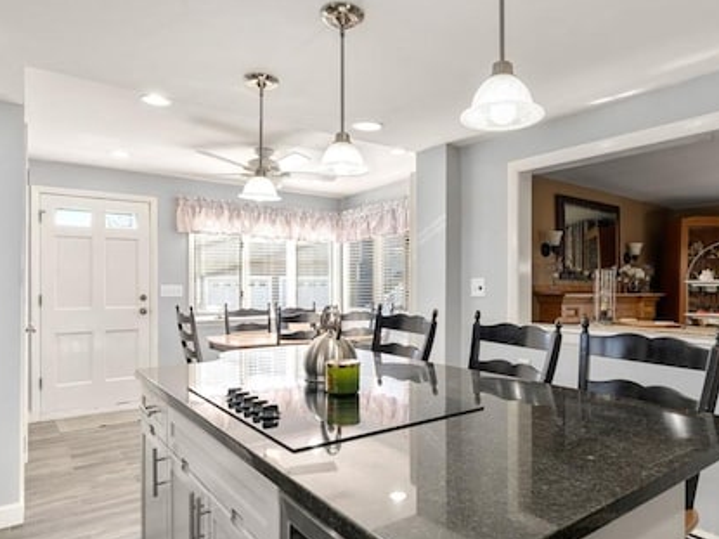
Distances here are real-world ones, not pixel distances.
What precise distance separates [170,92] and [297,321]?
2518mm

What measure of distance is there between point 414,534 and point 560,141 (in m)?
2.74

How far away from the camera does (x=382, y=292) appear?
19.7 ft

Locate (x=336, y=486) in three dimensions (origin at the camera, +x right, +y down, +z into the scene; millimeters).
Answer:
(-34, 358, 853)

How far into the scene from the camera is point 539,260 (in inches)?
169

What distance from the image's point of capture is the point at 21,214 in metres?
2.93

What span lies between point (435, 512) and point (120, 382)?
5163 mm

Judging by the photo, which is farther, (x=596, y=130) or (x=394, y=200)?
(x=394, y=200)

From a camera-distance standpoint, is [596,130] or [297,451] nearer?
[297,451]

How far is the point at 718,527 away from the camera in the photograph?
217 cm

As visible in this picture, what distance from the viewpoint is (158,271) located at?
545cm

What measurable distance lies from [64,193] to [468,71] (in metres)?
4.17

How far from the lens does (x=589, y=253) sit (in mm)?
4944

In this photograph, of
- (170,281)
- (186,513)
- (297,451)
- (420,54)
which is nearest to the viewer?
(297,451)

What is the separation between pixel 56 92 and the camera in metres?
3.27

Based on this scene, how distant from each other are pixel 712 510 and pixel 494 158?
231cm

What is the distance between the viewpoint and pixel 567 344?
2874 mm

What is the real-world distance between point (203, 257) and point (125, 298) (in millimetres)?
855

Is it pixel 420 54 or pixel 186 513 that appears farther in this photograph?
pixel 420 54

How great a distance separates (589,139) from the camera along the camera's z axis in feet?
9.04

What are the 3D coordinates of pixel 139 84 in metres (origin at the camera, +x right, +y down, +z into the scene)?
(-1.07, -0.92, 2.70)

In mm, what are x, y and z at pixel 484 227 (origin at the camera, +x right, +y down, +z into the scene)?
(863, -284, 3458)

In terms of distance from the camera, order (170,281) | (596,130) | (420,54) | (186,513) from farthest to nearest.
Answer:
(170,281), (596,130), (420,54), (186,513)
